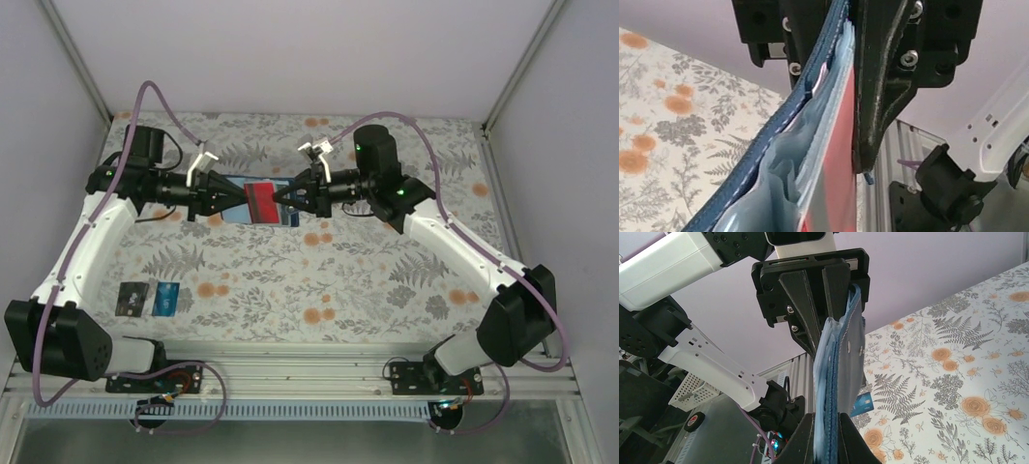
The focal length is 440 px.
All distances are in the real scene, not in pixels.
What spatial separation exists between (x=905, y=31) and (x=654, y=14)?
735 mm

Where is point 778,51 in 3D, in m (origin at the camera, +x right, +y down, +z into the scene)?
(-0.022, -0.030, 0.206)

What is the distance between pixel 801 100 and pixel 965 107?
2.687 feet

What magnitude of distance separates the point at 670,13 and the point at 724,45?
0.112m

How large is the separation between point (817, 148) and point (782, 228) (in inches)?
0.78

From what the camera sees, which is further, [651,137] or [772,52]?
[651,137]

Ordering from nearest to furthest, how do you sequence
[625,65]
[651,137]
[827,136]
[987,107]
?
1. [827,136]
2. [987,107]
3. [651,137]
4. [625,65]

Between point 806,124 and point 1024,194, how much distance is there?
89.0 cm

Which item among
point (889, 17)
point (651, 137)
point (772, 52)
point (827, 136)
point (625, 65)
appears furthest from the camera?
point (625, 65)

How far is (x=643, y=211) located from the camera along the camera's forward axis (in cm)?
46.3

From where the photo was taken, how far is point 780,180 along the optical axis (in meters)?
0.086

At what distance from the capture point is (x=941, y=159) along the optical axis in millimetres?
555

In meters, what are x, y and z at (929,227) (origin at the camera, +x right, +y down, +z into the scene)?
(0.140, 0.150, 0.581)

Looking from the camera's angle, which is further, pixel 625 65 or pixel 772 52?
pixel 625 65

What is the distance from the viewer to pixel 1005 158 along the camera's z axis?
51.3 centimetres

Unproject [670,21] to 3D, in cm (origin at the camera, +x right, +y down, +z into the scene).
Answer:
(-28.6, -17.5, 80.4)

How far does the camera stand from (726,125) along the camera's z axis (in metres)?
0.650

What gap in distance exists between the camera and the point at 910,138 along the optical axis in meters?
0.859

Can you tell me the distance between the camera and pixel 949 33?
189 millimetres

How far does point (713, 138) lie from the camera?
2.009 ft

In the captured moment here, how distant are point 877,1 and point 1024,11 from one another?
2.369ft

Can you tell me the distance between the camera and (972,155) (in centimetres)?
52.1

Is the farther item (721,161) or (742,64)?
(742,64)
